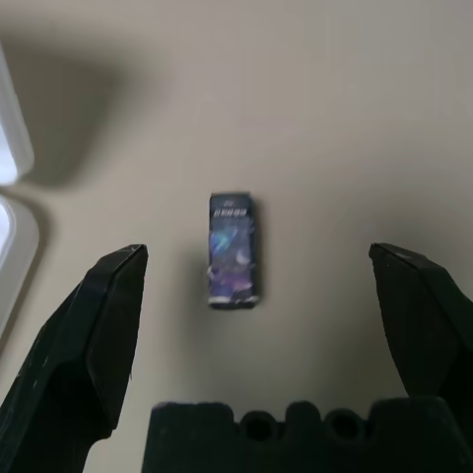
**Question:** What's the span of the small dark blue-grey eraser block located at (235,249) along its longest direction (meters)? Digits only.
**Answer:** 0.04

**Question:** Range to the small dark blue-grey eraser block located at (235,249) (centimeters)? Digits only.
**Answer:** 15

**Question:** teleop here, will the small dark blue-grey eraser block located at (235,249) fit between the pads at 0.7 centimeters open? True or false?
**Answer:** false

